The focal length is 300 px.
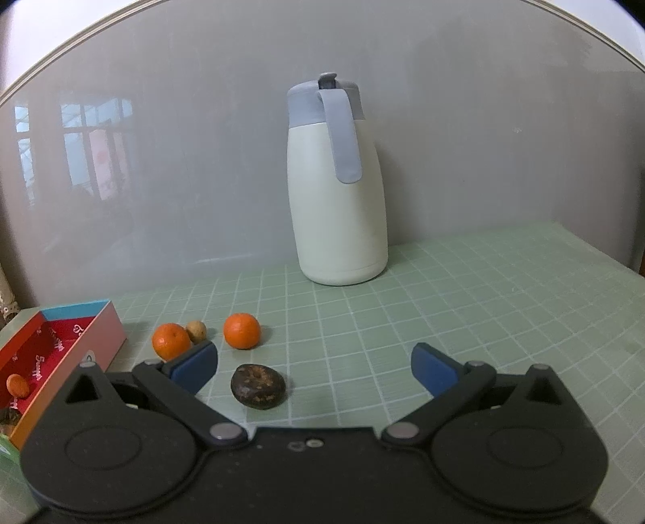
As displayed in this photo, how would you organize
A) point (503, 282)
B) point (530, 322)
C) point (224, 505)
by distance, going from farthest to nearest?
point (503, 282), point (530, 322), point (224, 505)

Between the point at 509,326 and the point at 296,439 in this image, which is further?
the point at 509,326

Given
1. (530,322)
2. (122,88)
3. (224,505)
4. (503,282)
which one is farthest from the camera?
(122,88)

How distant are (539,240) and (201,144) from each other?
1.985ft

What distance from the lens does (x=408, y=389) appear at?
0.726 ft

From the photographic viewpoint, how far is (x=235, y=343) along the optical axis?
287 millimetres

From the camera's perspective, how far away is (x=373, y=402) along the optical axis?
21.6 cm

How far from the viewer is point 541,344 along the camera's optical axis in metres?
0.225

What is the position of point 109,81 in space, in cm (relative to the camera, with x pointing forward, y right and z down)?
(35.5, -36.7, -34.1)

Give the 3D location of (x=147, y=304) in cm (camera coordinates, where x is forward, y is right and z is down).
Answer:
(41.4, -26.2, 4.8)

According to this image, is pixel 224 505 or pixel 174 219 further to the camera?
pixel 174 219

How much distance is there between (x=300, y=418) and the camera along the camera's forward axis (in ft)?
0.690

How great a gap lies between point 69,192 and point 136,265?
0.214 meters

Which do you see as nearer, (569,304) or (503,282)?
(569,304)

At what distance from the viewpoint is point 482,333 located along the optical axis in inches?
10.31

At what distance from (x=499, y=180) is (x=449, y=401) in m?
0.550

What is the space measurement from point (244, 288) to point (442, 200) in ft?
1.181

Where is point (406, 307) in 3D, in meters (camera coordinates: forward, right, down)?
(0.328, 0.102, 0.038)

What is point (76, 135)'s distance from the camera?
0.384 m

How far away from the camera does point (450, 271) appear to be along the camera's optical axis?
38.7 centimetres

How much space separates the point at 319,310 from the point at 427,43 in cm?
46.7

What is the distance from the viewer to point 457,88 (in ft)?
1.323

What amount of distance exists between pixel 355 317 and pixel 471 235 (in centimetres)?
31.2
